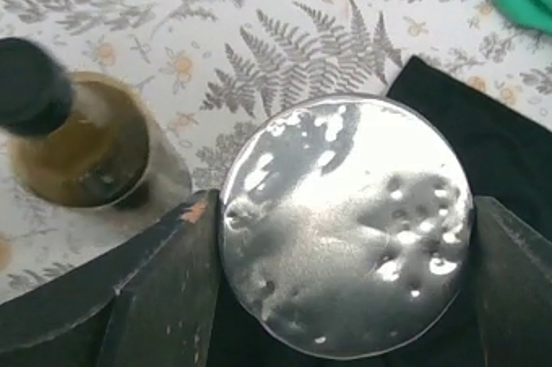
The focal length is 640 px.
Q: Verify: width of the silver-lidded jar seen at (348,198) > 10 centimeters? (Y/N)
A: N
Q: Looking at this photo, what's the depth of the silver-lidded jar seen at (348,198)? [centimeters]
A: 14.0 centimeters
